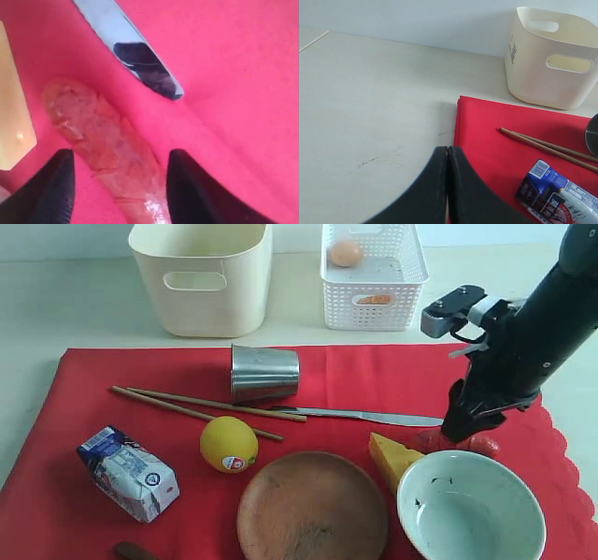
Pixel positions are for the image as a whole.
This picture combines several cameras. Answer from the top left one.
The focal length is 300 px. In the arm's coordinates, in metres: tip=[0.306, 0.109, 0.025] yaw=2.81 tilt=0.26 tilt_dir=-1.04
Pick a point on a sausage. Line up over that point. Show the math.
Sausage: at (102, 135)
Spot straight below the gripper: (124, 154)
Error right in the picture ≈ -0.010 m
Error up in the picture ≈ 0.007 m
Picture right, in the arm's axes = (cos(yaw), sin(yaw)) = (cos(2.81), sin(2.81)) = (-0.946, 0.326)
Picture up, in the arm's axes = (-sin(yaw), cos(yaw)) = (-0.326, -0.946)
Move = error right × picture right + error up × picture up = -0.010 × (-0.946, 0.326) + 0.007 × (-0.326, -0.946) = (0.007, -0.010) m
Target = tip + move = (0.306, 0.109) + (0.007, -0.010) = (0.313, 0.099) m
Length of the move = √(0.007² + (-0.010)²) = 0.012 m
Already lined up (within 0.02 m)? 0.012 < 0.02, so yes
